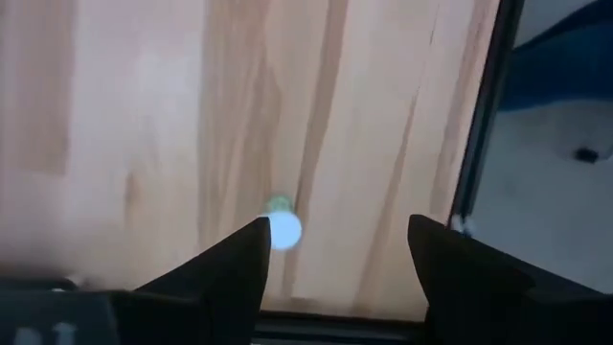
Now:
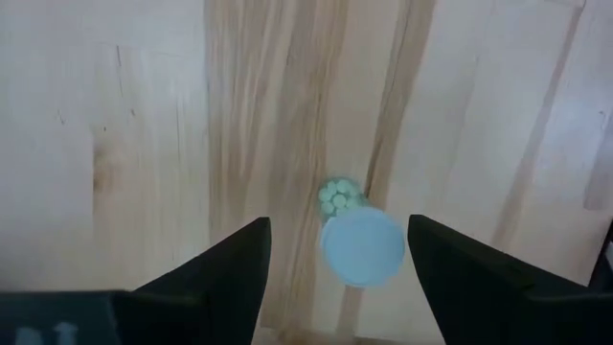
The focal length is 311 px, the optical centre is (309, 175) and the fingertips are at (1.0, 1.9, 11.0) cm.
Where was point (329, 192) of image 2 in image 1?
[273, 203]
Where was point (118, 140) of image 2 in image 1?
[144, 172]
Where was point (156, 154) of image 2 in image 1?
[167, 180]
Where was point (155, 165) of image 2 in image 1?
[166, 187]
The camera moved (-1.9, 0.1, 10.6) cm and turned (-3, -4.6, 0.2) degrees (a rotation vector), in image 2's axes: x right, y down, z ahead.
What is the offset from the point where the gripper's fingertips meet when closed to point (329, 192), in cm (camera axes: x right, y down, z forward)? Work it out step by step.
In image 1: (273, 203)
Lens distortion: small
Corrected for the turn = (273, 203) rotated by (3, 4.6, -0.2) degrees = (298, 187)
Parallax in x = 298 - 329 = -31 px
Pixels from centre = 298 - 309 = -11 px
Depth = (focal length · move right - pixels from centre · move ahead) / parallax = (311 · (-1.9) - (-11) · 10.6) / (-31) = (-590.9 - (-116.6)) / (-31) = -474.3 / (-31) = 15.3 cm
Right of the camera = (x - centre x) · depth / focal length = (329 - 309) · 15.3 / 311 = 1.0 cm
Down from the camera = (y - centre y) · depth / focal length = (192 - 175) · 15.3 / 311 = 0.8 cm
From the fingertips = (right, down, depth) - fingertips = (1.0, 0.8, 15.3) - (1.0, 1.9, 11.0) = (0.0, -1.1, 4.3) cm
Between the fingers? no
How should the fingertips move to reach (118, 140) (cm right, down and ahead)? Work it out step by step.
In image 1: (144, 172)
Lens distortion: small
Corrected for the turn = (144, 172) rotated by (3, 4.6, -0.2) degrees = (174, 157)
Parallax in x = 174 - 118 = 56 px
Pixels from centre = 174 - 309 = -135 px
Depth = (focal length · move right - pixels from centre · move ahead) / parallax = (311 · (-1.9) - (-135) · 10.6) / 56 = (-590.9 - (-1431)) / 56 = 840.1 / 56 = 15.0 cm
Right of the camera = (x - centre x) · depth / focal length = (118 - 309) · 15.0 / 311 = -9.2 cm
Down from the camera = (y - centre y) · depth / focal length = (140 - 175) · 15.0 / 311 = -1.7 cm
From the fingertips = (right, down, depth) - fingertips = (-9.2, -1.7, 15.0) - (1.0, 1.9, 11.0) = (-10.2, -3.6, 4.0) cm
Between the fingers? no
